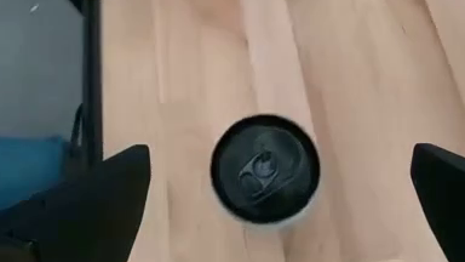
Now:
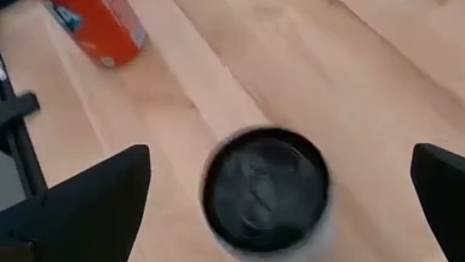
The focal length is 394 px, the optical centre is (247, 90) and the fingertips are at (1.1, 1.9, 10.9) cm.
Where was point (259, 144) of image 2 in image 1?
[275, 130]
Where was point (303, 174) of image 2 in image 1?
[299, 170]
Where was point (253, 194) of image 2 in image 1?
[253, 169]
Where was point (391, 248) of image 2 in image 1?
[353, 239]
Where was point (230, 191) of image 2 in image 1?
[237, 156]
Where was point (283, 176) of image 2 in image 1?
[283, 165]
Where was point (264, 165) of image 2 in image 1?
[272, 149]
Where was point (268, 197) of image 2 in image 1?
[263, 176]
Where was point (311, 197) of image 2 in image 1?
[299, 189]
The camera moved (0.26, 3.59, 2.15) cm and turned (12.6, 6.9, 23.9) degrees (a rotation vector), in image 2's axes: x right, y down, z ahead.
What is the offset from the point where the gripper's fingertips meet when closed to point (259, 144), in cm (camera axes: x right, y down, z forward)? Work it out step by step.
In image 1: (275, 130)
Lens distortion: small
Without the rotation = (275, 130) rotated by (-12.6, -6.9, -23.9) degrees = (262, 212)
Parallax in y = 212 - 144 = 68 px
Pixels from centre = 212 - 90 = 122 px
Depth = (focal length * move down - pixels from centre * move ahead) / parallax = (394 * 3.59 - 122 * 2.15) / 68 = (1414.46 - 262.3) / 68 = 1152.16 / 68 = 16.9 cm
Right of the camera = (x - centre x) * depth / focal length = (259 - 247) * 16.9 / 394 = 0.5 cm
Down from the camera = (y - centre y) * depth / focal length = (144 - 90) * 16.9 / 394 = 2.3 cm
From the fingertips = (right, down, depth) - fingertips = (0.5, 2.3, 16.9) - (1.1, 1.9, 10.9) = (-0.6, 0.4, 6.0) cm
If I closed now, would that point be between the fingertips? no
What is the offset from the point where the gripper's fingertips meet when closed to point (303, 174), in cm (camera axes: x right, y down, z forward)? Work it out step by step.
In image 1: (299, 170)
Lens distortion: small
Without the rotation = (299, 170) rotated by (-12.6, -6.9, -23.9) degrees = (302, 241)
Parallax in y = 241 - 174 = 67 px
Pixels from centre = 241 - 90 = 151 px
Depth = (focal length * move down - pixels from centre * move ahead) / parallax = (394 * 3.59 - 151 * 2.15) / 67 = (1414.46 - 324.65) / 67 = 1089.81 / 67 = 16.3 cm
Right of the camera = (x - centre x) * depth / focal length = (303 - 247) * 16.3 / 394 = 2.3 cm
Down from the camera = (y - centre y) * depth / focal length = (174 - 90) * 16.3 / 394 = 3.5 cm
From the fingertips = (right, down, depth) - fingertips = (2.3, 3.5, 16.3) - (1.1, 1.9, 10.9) = (1.2, 1.6, 5.4) cm
If I closed now, would that point be between the fingertips? no
